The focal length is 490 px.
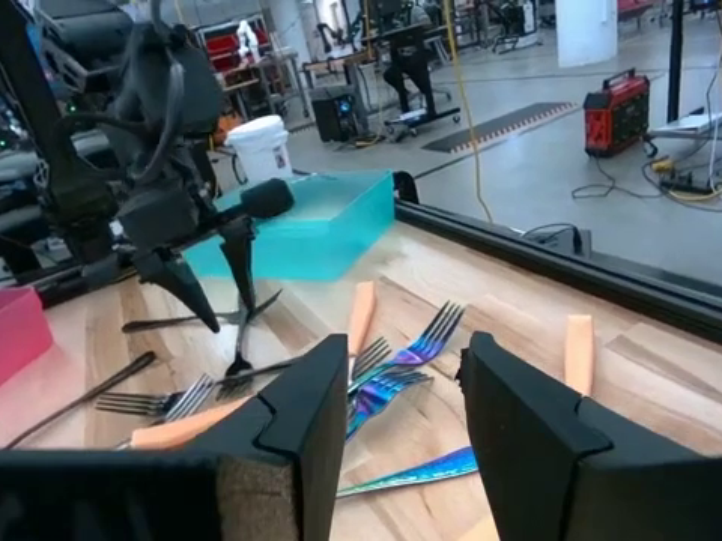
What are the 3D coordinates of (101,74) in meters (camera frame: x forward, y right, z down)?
(0.365, -0.196, -0.148)

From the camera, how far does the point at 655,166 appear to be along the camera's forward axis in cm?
300.1

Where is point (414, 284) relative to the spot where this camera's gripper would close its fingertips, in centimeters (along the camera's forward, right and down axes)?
(38.0, 4.4, -0.5)

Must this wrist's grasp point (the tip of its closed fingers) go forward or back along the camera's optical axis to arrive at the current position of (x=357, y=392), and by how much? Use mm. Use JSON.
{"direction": "forward", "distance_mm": 242}

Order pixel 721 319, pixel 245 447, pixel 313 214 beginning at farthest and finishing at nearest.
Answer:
pixel 313 214 > pixel 721 319 > pixel 245 447

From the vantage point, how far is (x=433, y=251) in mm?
546

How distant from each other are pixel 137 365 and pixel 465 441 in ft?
1.074

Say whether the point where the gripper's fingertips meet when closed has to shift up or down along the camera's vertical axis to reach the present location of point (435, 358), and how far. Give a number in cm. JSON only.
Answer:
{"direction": "down", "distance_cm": 4.9}

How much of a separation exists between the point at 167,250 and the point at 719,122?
11.942 feet

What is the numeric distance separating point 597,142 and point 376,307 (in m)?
3.469

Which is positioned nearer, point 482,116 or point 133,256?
point 133,256

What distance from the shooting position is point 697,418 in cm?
27.6

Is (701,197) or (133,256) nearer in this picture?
(133,256)

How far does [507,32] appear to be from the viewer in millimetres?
5929

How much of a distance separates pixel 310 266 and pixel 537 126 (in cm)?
446.1

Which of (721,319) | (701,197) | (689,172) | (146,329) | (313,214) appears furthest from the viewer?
(689,172)

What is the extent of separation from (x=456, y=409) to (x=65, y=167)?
21.61 inches

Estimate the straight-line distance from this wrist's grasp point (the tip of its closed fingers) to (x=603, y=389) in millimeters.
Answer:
255

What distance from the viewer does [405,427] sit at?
0.321 meters

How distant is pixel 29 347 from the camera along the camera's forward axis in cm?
52.7

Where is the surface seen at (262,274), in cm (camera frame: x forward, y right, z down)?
(58.1, -11.8, 0.5)

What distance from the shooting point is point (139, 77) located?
325 mm

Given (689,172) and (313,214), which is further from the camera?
(689,172)

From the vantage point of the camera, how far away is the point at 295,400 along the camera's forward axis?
73 millimetres

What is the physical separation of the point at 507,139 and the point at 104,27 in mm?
4357

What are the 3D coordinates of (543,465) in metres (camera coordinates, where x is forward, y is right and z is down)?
(0.066, 0.025, 0.026)

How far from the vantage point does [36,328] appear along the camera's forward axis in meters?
0.534
